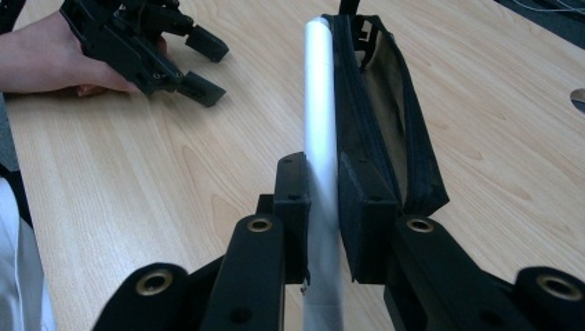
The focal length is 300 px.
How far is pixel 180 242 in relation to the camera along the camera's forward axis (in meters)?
0.223

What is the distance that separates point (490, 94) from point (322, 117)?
30.3 centimetres

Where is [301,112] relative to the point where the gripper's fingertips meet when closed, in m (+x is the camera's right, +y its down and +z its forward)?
(0.001, -0.059, 0.186)

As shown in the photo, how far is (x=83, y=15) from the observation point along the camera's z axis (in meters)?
0.226

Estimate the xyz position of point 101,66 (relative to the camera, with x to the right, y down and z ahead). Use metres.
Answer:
(-0.159, -0.082, 0.248)

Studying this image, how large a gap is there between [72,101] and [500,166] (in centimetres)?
41.4

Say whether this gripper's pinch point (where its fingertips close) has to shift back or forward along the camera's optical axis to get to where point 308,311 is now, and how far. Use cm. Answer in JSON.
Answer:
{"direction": "back", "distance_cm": 2.3}

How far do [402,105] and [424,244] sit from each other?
17.3cm

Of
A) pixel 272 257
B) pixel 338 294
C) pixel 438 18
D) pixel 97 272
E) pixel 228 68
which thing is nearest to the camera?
pixel 272 257

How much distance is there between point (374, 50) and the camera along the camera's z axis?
0.985 ft

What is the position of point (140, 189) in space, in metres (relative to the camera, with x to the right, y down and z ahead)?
(-0.125, 0.020, 0.245)

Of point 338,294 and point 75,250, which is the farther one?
point 75,250

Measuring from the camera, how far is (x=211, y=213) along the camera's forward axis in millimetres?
237

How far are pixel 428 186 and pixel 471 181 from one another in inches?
4.27

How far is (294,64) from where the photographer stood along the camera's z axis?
33.7 centimetres

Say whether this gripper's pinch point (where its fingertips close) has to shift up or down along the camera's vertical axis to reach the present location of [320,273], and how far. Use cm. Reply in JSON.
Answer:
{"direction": "down", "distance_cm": 2.6}

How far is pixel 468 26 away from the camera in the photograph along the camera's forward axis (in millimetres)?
392

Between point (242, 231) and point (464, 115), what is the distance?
0.308 m

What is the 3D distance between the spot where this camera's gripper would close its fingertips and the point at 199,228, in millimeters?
148

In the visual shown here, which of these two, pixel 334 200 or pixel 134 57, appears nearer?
pixel 334 200

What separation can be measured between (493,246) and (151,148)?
0.296 m

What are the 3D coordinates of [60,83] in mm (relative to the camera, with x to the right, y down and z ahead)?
(-203, -72, 260)

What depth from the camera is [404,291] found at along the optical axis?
7.1 cm

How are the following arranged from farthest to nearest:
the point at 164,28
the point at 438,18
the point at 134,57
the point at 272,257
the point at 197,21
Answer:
the point at 438,18 → the point at 197,21 → the point at 164,28 → the point at 134,57 → the point at 272,257

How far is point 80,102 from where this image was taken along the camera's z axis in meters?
0.294

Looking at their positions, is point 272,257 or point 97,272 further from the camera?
point 97,272

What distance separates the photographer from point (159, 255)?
0.217 meters
